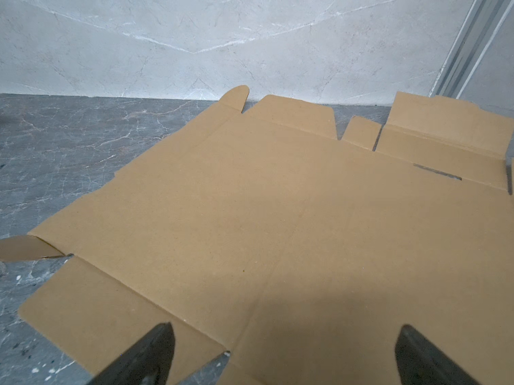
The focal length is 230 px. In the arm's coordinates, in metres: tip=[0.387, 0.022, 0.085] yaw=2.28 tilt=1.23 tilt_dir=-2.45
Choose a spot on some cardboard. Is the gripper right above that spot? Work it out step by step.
Cardboard: pixel (273, 235)
Where the gripper would land: (276, 373)
Gap right in the picture ≈ -0.005 m
Gap up in the picture ≈ 0.103 m
Picture right, in the arm's axes = (cos(yaw), sin(yaw)) = (cos(2.28), sin(2.28)) = (-0.651, 0.759)
Picture up, in the arm's axes = (-sin(yaw), cos(yaw)) = (-0.759, -0.651)
Move = gap right × picture right + gap up × picture up = -0.005 × (-0.651, 0.759) + 0.103 × (-0.759, -0.651) = (-0.075, -0.071) m
Target = tip + move = (0.387, 0.022) + (-0.075, -0.071) = (0.312, -0.049) m
Distance to move = √((-0.075)² + (-0.071)²) = 0.103 m
Lined up (within 0.02 m)? 0.103 ≥ 0.02, so no
